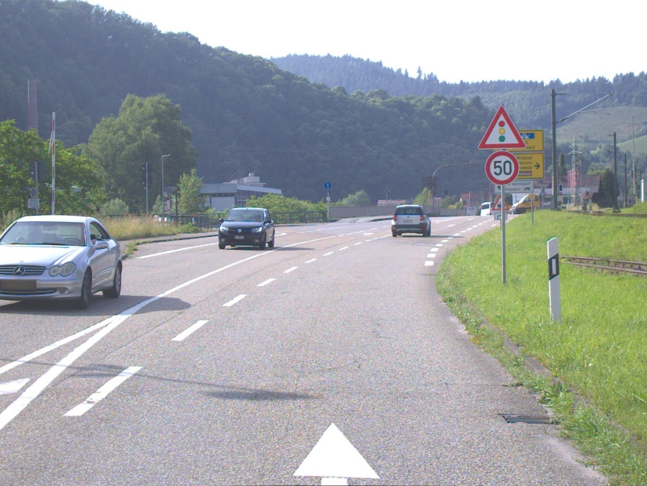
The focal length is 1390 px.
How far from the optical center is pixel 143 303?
20.3 m

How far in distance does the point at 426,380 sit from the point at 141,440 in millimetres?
3797

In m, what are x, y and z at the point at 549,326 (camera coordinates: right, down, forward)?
(2.45, 0.89, 14.99)

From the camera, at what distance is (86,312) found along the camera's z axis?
18.6 meters

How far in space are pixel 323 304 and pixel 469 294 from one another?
280 centimetres

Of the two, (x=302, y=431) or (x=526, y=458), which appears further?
(x=302, y=431)

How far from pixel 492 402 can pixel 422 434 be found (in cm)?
152

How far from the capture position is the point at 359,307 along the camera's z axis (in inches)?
800

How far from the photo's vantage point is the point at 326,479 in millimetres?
7536

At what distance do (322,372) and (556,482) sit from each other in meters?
4.73

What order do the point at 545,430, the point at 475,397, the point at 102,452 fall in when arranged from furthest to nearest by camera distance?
the point at 475,397, the point at 545,430, the point at 102,452

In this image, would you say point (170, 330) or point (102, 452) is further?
point (170, 330)

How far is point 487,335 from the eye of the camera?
16.0 meters

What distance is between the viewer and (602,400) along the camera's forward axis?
9.99m

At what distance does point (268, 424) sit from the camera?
9.37 metres

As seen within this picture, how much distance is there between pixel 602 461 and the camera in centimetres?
829

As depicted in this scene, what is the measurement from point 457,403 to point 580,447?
1857mm

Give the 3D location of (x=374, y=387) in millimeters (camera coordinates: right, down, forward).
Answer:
(418, 1175, 11334)

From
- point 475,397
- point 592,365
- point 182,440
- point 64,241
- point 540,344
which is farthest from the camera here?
point 64,241

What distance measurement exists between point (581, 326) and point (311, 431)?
19.1 feet

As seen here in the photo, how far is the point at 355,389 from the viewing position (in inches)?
441

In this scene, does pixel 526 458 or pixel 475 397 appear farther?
pixel 475 397

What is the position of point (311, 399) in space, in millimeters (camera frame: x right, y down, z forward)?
(-95, 1193, 10657)
